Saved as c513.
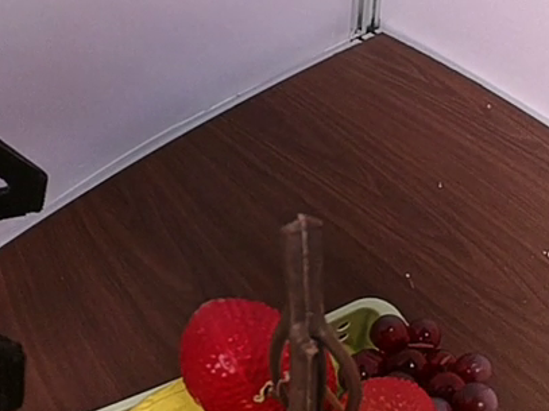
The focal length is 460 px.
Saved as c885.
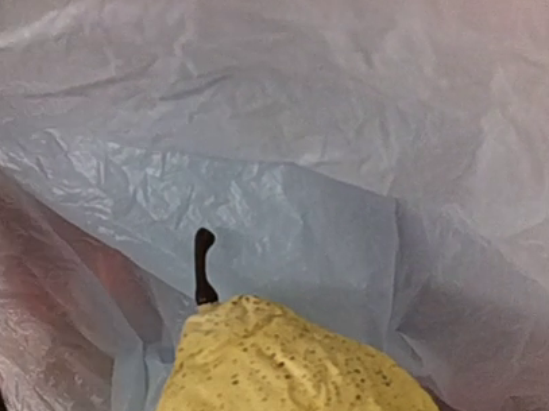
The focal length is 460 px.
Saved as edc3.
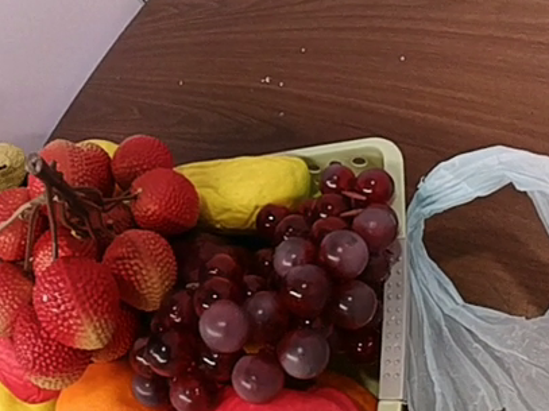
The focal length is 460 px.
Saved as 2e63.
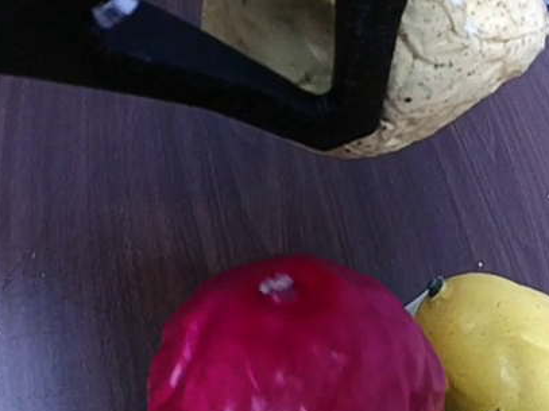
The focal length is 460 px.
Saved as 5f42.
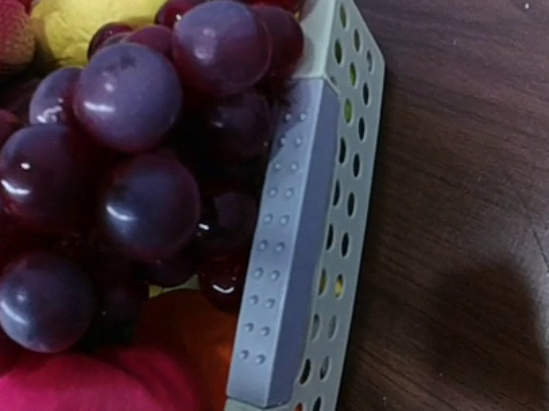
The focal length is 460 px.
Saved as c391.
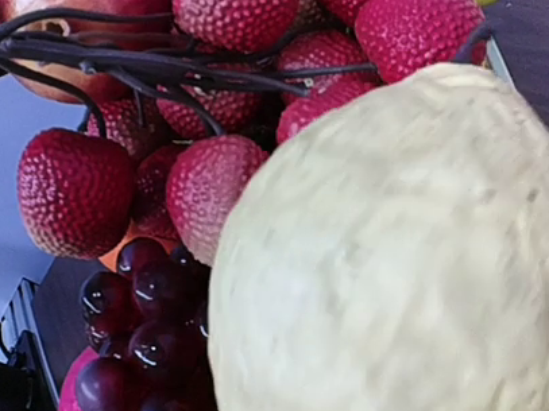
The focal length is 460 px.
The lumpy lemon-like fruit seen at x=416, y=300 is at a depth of 2 inches.
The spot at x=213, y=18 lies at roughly 4 inches from the camera.
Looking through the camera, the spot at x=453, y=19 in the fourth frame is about 3 inches away.
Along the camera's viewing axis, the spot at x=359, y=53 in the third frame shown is 16 inches out.
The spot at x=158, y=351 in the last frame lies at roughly 5 inches from the camera.
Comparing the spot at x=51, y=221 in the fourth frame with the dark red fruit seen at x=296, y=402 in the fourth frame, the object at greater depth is the spot at x=51, y=221 in the fourth frame.
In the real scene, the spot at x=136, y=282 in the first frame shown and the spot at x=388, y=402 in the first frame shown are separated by 11 inches, point to point.
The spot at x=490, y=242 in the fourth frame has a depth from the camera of 12 inches.
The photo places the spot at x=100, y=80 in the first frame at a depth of 17 inches.
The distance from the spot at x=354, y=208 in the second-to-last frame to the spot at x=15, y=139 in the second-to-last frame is 4 inches.
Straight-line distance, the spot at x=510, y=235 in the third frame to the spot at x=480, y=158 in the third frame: 4 inches.
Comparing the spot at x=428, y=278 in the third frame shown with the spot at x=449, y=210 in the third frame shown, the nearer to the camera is the spot at x=428, y=278 in the third frame shown.
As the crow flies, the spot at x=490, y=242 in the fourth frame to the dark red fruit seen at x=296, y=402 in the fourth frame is 10 inches.
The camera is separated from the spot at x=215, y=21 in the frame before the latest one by 3 inches.
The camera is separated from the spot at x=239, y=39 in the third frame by 20 inches.
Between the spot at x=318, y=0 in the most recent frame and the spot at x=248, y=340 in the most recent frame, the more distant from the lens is the spot at x=318, y=0 in the most recent frame.
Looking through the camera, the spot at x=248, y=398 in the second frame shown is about 3 inches away.
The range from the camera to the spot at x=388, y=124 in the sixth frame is 3 inches.
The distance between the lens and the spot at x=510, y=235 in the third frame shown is 11 inches.
